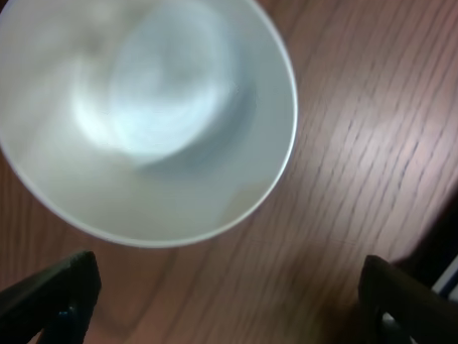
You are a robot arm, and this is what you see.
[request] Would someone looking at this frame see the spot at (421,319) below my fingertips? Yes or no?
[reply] Yes.
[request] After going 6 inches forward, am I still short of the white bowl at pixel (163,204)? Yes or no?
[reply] no
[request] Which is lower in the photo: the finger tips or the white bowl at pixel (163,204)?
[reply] In the photo, the finger tips appear lower than the white bowl at pixel (163,204).
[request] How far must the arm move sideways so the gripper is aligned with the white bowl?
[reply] That's 1.3 inches left.
